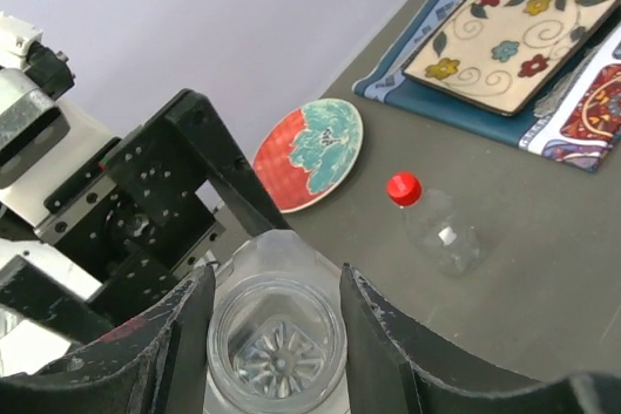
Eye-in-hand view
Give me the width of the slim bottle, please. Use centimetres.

The slim bottle: about 5.6 cm.

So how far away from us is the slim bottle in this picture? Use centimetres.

It's roughly 45.8 cm from the lens.

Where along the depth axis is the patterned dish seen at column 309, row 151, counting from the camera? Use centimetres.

It's 76.0 cm away.

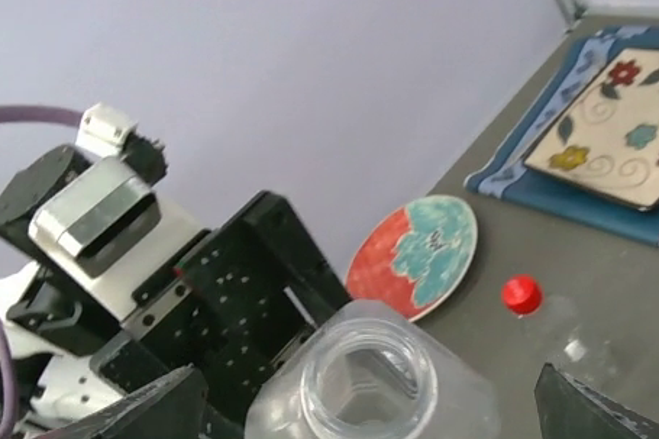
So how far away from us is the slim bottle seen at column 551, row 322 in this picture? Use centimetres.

It's roughly 46.4 cm from the lens.

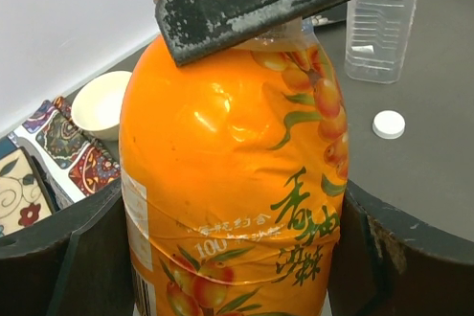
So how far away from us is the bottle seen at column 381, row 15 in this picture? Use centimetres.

It's roughly 46.5 cm from the lens.

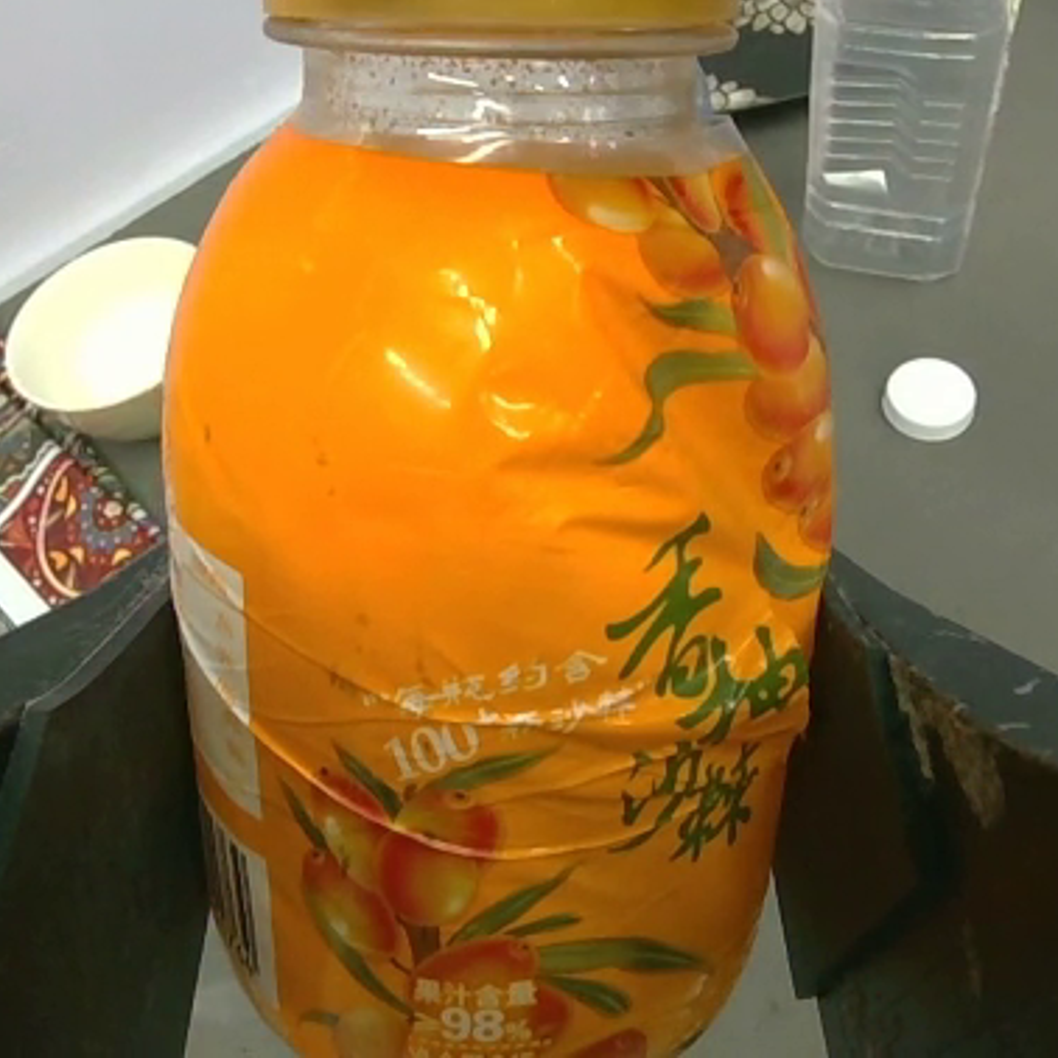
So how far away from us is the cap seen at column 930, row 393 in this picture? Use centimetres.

It's roughly 50.6 cm from the lens.

